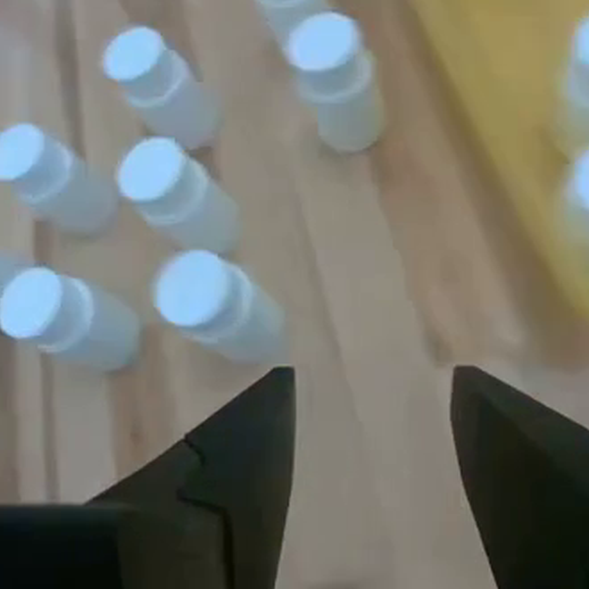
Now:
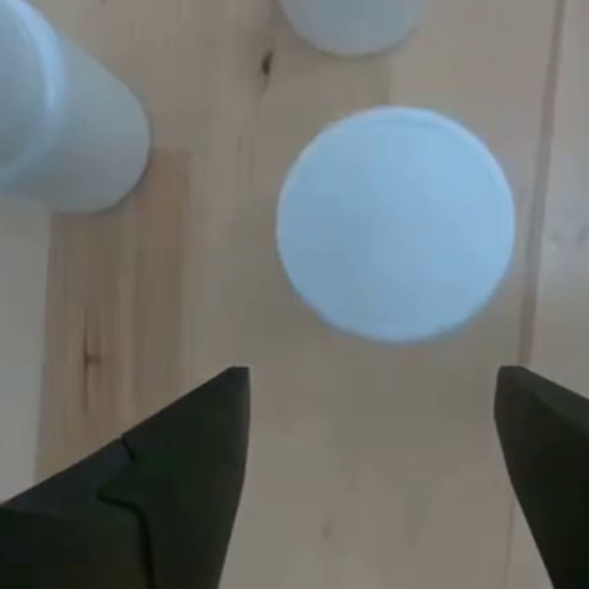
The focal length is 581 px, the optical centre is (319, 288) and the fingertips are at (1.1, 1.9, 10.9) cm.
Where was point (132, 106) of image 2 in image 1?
[131, 319]
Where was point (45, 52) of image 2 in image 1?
[85, 299]
